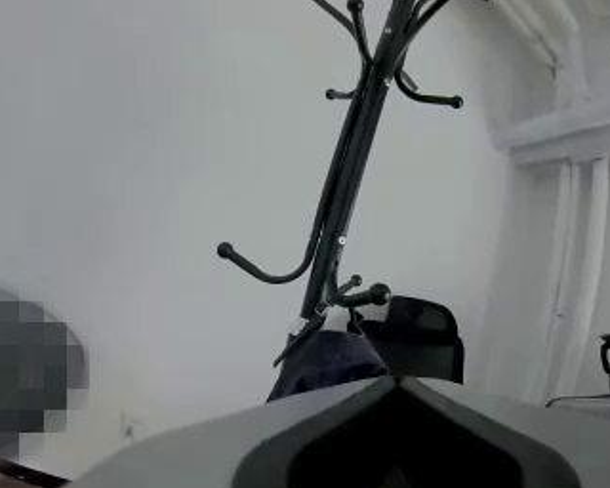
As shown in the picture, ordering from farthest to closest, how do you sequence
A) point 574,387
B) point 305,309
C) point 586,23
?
point 586,23, point 574,387, point 305,309

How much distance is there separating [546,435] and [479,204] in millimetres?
1558

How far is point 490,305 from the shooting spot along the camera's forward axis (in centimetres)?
135.2

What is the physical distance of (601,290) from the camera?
0.910 m

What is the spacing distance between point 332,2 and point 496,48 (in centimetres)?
118.3

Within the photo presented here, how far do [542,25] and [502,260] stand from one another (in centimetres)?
154.3

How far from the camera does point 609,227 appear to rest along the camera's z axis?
93.2 centimetres

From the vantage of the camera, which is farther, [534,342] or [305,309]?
[534,342]

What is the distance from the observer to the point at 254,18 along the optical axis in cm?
96.5

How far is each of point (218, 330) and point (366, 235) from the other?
64.0cm

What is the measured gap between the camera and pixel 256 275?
0.384m

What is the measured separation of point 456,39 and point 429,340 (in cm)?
162.9

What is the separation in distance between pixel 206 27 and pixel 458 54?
1281 millimetres

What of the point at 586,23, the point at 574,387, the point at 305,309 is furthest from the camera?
the point at 586,23

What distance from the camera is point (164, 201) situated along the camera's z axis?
3.013 feet

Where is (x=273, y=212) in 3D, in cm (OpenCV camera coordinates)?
(-11.0, -10.8, 101.8)

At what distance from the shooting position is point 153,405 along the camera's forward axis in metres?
0.902

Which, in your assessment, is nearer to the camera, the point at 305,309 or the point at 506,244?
the point at 305,309

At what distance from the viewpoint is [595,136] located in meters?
0.913

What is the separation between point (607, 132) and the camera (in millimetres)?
848

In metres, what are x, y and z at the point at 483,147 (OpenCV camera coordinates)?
(0.958, -0.548, 1.330)

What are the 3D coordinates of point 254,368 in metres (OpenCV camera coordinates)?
(-0.190, 0.433, 1.000)
